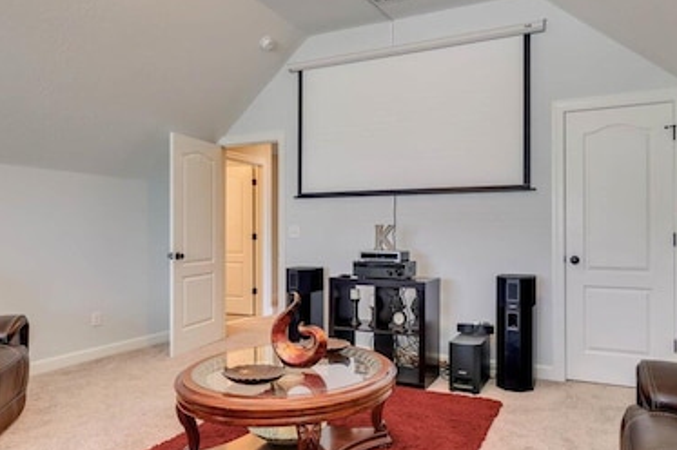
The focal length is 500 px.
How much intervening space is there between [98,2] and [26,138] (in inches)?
49.1

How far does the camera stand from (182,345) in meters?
4.46

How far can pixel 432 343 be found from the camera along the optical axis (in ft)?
12.6

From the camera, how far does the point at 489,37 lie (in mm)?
3799

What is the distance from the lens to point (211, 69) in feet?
14.1

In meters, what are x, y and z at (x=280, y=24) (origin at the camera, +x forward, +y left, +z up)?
(4.33, 0.47, 1.69)

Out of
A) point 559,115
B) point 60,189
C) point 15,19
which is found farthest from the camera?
point 60,189

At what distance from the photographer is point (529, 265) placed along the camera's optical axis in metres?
3.67

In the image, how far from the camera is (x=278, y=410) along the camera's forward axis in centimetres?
184

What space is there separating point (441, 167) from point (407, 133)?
0.42 metres

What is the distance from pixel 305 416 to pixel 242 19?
10.7ft

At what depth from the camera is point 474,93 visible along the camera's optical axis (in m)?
3.88

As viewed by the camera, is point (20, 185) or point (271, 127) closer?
point (20, 185)

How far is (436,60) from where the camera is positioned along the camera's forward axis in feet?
13.2

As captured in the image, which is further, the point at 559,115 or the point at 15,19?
the point at 559,115

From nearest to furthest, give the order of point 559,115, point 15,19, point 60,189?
point 15,19, point 559,115, point 60,189

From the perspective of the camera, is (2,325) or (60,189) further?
(60,189)

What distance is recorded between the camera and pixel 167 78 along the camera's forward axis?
13.5 feet

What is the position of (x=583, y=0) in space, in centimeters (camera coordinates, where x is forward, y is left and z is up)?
(315, -158, 144)

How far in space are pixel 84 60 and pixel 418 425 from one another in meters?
3.17

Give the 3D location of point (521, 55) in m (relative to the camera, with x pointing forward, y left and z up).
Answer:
(3.71, -1.39, 1.27)

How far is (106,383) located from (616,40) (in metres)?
4.35

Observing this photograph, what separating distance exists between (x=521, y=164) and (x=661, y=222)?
1027mm
